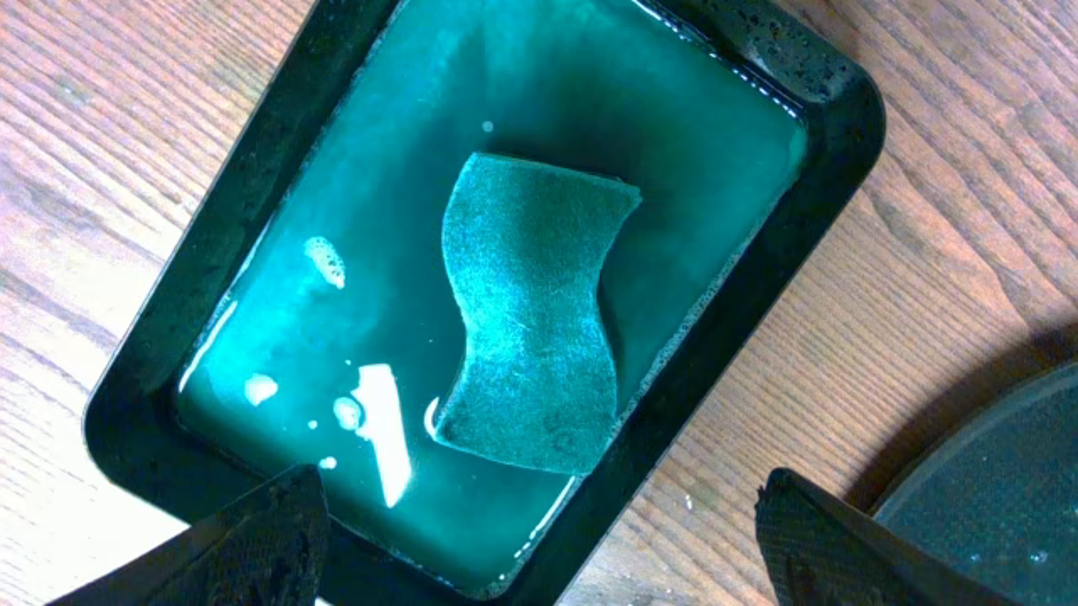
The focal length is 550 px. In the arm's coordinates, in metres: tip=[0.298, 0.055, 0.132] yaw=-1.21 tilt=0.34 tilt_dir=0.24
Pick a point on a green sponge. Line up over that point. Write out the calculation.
Green sponge: pixel (531, 312)
Where the gripper would land: (527, 355)
Offset right in the picture ~ 0.001 m
Offset up in the picture ~ 0.017 m
Picture right, in the arm's axes = (cos(yaw), sin(yaw)) = (cos(-1.21), sin(-1.21)) = (0.353, -0.936)
Picture up, in the arm's axes = (-sin(yaw), cos(yaw)) = (0.936, 0.353)
Move = offset right * picture right + offset up * picture up = 0.001 * (0.353, -0.936) + 0.017 * (0.936, 0.353) = (0.016, 0.005) m
New position = tip + move = (0.298, 0.055) + (0.016, 0.005) = (0.314, 0.060) m
Length of the move = sqrt(0.016**2 + 0.005**2) = 0.017 m
Lined up to begin with (within 0.02 m)? 0.017 < 0.02, so yes
